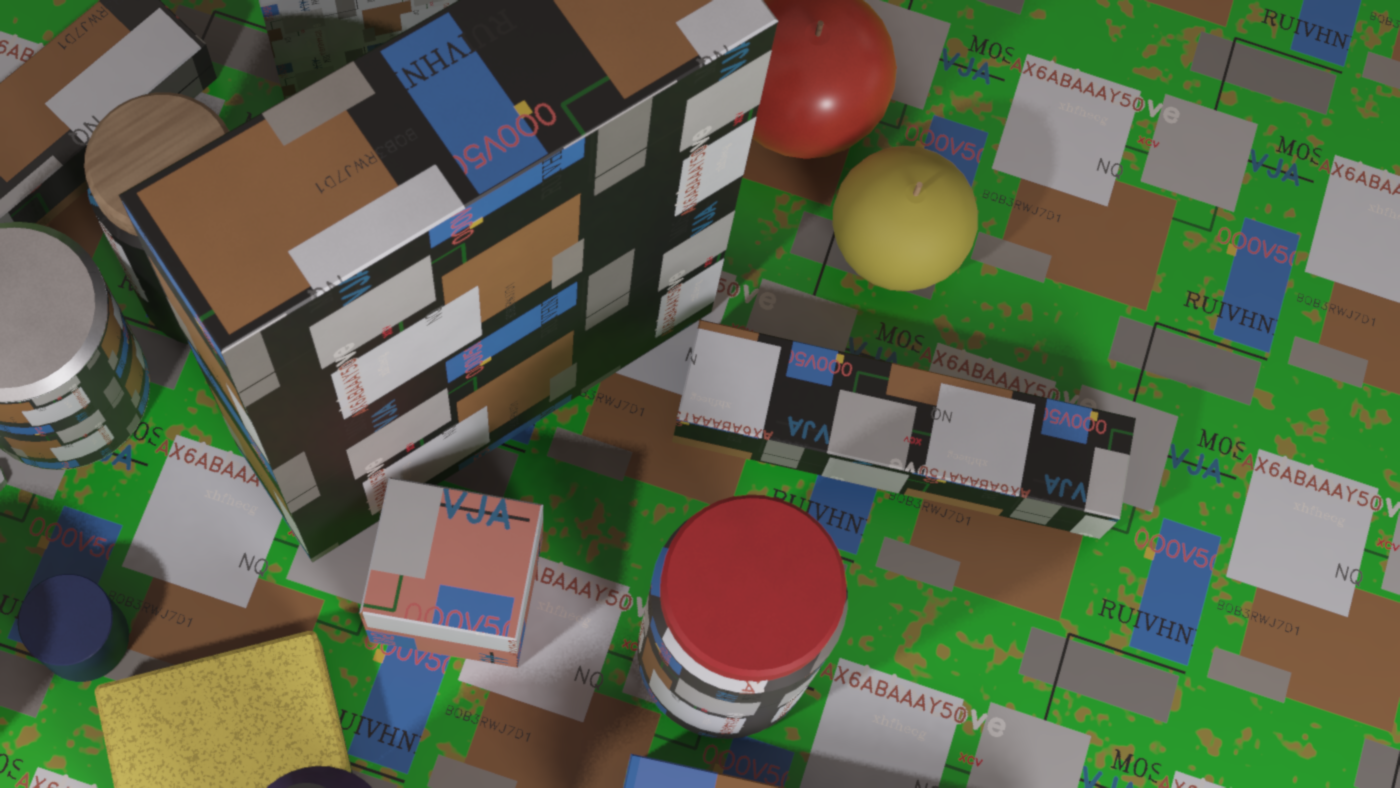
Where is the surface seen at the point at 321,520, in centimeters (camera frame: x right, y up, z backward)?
(-15.4, -5.1, -91.2)

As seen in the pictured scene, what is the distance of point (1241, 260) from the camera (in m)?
1.03

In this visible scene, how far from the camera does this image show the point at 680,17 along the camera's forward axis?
727 mm

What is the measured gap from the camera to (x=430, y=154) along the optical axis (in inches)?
27.84

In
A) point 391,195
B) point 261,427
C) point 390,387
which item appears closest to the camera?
point 391,195

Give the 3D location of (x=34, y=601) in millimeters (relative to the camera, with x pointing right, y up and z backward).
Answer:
(-269, -84, -909)

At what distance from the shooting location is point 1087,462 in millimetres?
960

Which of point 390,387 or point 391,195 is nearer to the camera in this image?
point 391,195

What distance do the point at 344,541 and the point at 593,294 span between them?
0.18m

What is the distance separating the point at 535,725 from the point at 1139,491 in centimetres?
28.6

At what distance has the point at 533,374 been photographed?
917 millimetres

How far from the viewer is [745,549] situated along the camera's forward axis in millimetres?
830

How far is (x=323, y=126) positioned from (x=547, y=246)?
0.11 metres

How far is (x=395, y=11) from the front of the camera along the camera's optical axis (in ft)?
3.18

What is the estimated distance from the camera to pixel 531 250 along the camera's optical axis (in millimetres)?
779

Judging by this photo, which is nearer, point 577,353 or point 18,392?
point 18,392

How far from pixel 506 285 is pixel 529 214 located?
0.183ft
